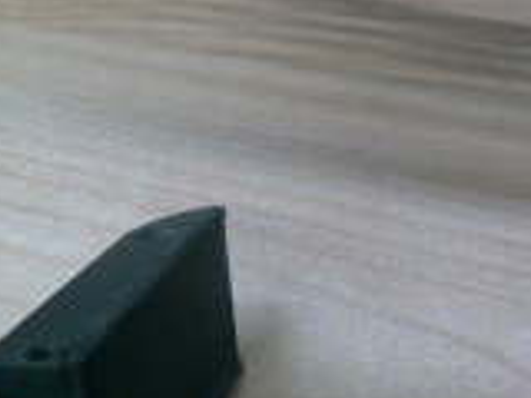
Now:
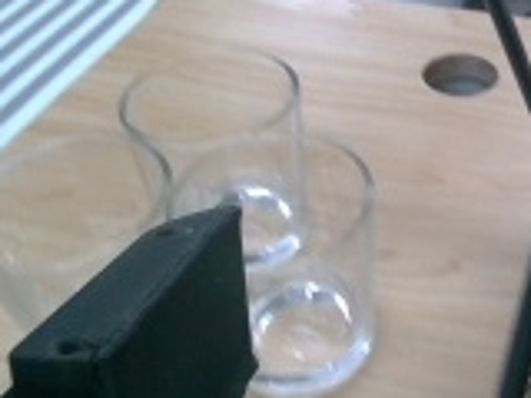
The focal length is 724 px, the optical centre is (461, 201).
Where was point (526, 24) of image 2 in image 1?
out of view
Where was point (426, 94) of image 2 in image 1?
out of view
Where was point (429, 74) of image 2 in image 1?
out of view
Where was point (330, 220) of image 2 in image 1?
out of view
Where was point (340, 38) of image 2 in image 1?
out of view
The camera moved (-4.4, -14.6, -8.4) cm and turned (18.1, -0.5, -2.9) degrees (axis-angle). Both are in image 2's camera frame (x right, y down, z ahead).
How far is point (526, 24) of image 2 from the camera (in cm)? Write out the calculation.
Same point in image 1: out of view, so can't triangulate
Depth ~ 52.1 cm
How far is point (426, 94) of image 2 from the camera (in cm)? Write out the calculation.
Same point in image 1: out of view, so can't triangulate
Depth ~ 45.3 cm
